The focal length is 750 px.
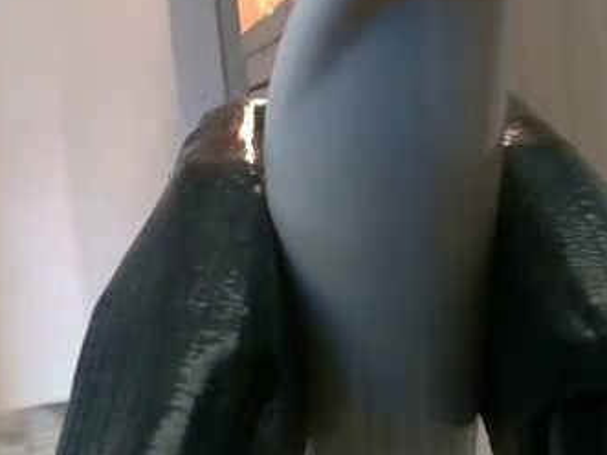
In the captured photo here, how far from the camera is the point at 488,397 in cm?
7.0

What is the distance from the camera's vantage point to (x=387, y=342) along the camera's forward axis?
68mm

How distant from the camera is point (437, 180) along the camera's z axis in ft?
0.196

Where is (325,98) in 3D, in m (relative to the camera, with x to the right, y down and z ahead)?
(0.002, -0.010, 0.057)

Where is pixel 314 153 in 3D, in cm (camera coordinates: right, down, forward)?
(0.1, -0.6, 5.9)

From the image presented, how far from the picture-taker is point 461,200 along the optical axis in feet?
0.201

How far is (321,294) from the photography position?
0.217 feet

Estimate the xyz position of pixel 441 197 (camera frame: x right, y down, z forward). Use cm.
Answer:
(1.1, -0.3, 6.0)

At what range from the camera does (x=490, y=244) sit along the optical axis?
0.066 meters

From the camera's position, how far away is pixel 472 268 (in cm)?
6.5

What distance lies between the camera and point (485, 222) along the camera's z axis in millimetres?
64

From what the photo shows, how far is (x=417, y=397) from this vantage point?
0.238 feet
